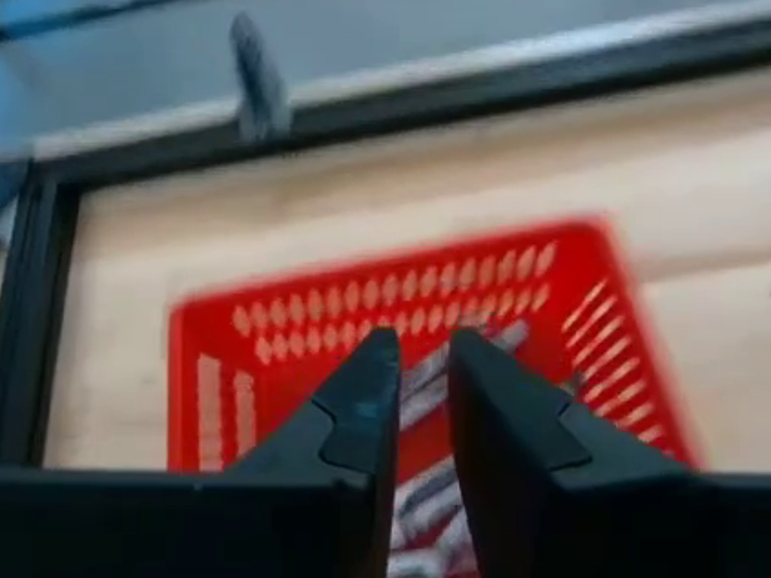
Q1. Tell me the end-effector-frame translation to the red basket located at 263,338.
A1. Go 2.1in left, 2.1in down and 4.2in forward.

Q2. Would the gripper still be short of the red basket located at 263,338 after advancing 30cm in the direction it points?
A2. Nope

